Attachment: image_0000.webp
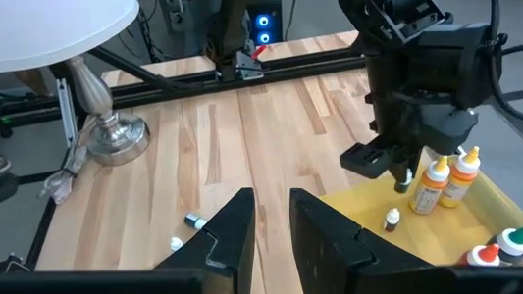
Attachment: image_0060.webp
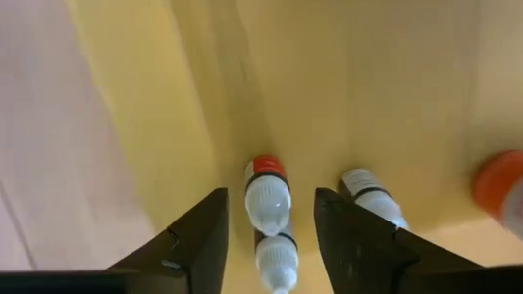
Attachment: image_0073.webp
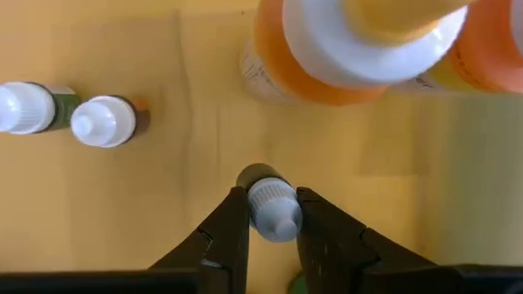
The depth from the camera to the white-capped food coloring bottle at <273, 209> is 9 cm.
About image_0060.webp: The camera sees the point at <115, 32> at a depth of 13 cm.
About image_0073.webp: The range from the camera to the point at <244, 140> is 15 cm.
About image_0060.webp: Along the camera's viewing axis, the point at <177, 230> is 7 cm out.
